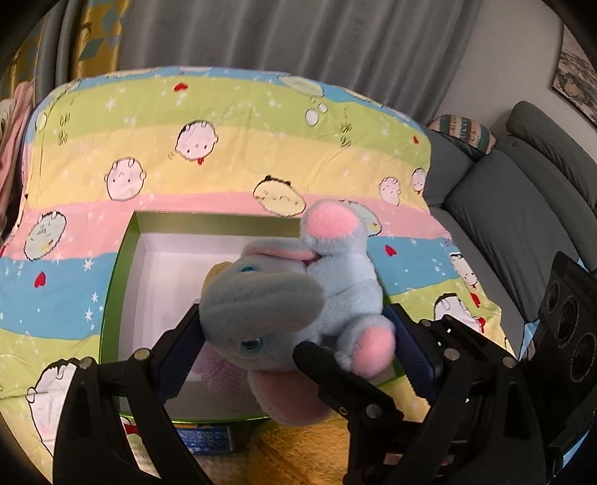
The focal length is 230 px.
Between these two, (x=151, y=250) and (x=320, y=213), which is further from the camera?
(x=151, y=250)

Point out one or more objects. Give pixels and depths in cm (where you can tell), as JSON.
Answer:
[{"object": "open green box", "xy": [127, 246], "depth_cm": 18.0}, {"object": "rainbow-striped cartoon blanket", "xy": [231, 156], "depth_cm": 36.7}, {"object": "grey sofa", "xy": [522, 209]}, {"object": "blue plush elephant", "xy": [295, 299], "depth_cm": 8.7}]

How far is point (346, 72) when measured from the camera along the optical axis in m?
0.722

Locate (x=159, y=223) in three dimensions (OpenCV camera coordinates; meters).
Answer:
(-0.155, -0.023, 0.220)

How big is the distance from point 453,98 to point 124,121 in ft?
4.901

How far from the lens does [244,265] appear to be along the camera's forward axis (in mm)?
107

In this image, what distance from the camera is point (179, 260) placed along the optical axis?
256 millimetres

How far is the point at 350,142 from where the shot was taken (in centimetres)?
45.4

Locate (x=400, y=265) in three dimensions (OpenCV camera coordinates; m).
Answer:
(0.177, 0.037, 0.373)

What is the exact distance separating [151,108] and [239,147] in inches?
7.03

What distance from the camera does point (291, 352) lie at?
0.097 m

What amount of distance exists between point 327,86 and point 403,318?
1.874 feet

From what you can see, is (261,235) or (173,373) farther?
(261,235)

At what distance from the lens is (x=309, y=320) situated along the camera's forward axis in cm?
9.3

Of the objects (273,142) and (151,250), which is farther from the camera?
(273,142)

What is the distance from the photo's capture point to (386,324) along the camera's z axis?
90mm

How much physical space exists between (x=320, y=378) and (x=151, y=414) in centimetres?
6.6

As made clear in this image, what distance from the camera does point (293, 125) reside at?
0.396m
